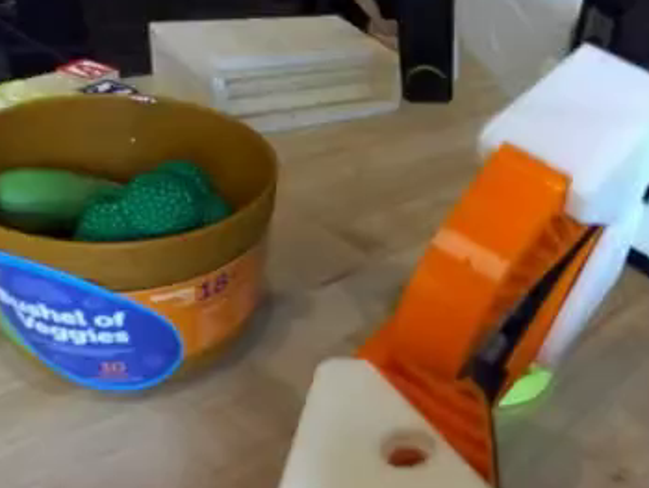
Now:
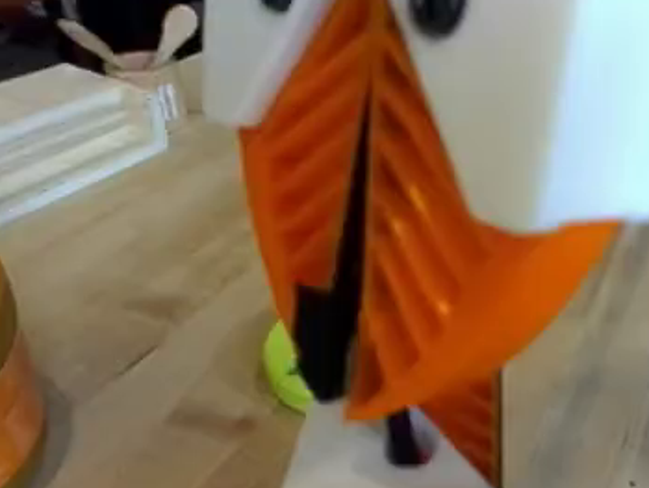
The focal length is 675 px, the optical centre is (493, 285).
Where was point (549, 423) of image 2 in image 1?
out of view
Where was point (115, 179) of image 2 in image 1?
[348, 123]
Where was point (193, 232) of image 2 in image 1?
[402, 188]
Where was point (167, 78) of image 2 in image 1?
hidden
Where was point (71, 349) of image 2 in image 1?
[284, 253]
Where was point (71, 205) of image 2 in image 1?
[308, 134]
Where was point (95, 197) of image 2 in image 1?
[329, 134]
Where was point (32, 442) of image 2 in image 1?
[246, 315]
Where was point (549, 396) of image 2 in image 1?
out of view
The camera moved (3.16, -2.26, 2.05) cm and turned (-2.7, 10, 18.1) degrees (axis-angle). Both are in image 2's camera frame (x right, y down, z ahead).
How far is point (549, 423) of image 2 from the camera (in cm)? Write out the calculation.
Match in image 1: out of view, so can't triangulate
Estimated depth ≈ 38.1 cm
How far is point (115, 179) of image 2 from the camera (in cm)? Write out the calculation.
Match in image 1: (348, 123)
Lens distortion: small
Without the rotation = (348, 123) rotated by (2.7, -10, -18.1) degrees = (165, 155)
Shift in x = 165 − 115 = 50 px
Pixels from centre = 165 − 493 = -328 px
Depth = (focal length × move right − pixels from centre × move ahead) ÷ shift = (675 × 3.16 − (-328) × 2.05) ÷ 50 = (2133 − (-672.4)) ÷ 50 = 2805.4 ÷ 50 = 56.1 cm
